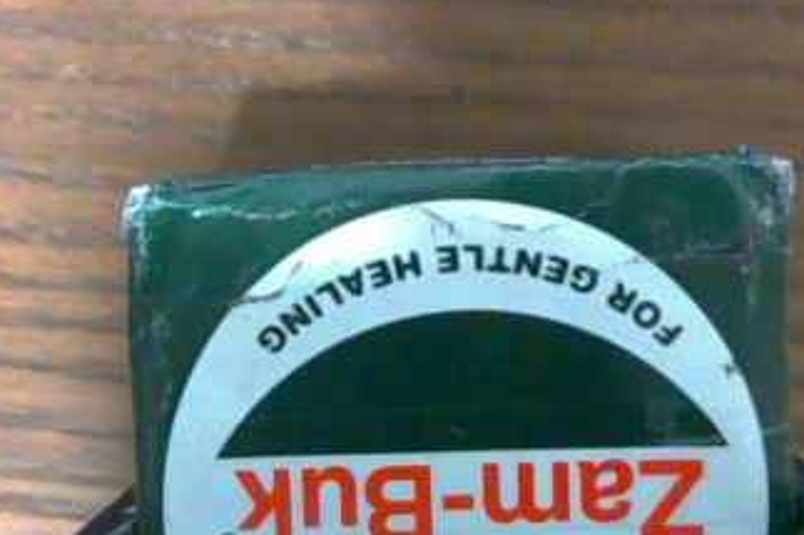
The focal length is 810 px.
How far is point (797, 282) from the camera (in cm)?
10.5
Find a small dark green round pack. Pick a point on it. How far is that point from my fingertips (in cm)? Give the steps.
Where the fingertips would meet: at (441, 526), depth ≈ 9.5 cm
Small dark green round pack: at (464, 479), depth ≈ 7.2 cm
Forward = object depth - fingertip depth = 7.2 - 9.5 = -2.3 cm
Right of the fingertips ≈ 0.2 cm
Down from the fingertips ≈ -1.3 cm
Total distance = √(forward² + right² + down²) = √((-2.3)² + 0.2² + (-1.3)²) = 2.6 cm
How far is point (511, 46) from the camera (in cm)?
10.5
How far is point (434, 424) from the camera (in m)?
0.072
